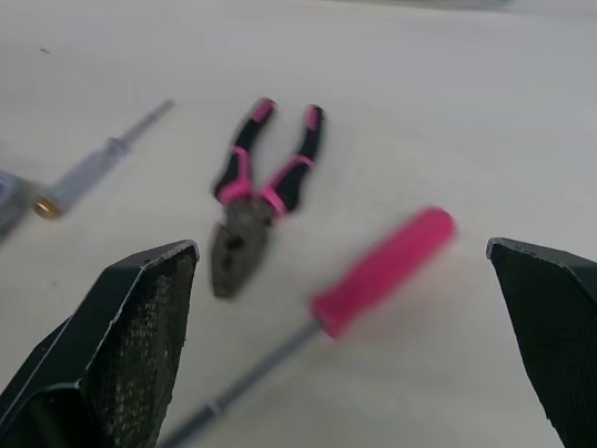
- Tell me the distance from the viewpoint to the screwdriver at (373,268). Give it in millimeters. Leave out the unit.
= 211
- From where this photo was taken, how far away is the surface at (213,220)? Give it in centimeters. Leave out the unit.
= 25.8
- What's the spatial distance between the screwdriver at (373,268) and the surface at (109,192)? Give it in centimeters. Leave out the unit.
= 17.2
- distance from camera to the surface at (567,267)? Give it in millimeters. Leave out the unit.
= 73
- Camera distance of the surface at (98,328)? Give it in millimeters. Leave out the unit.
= 61
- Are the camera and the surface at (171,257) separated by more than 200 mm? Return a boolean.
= False
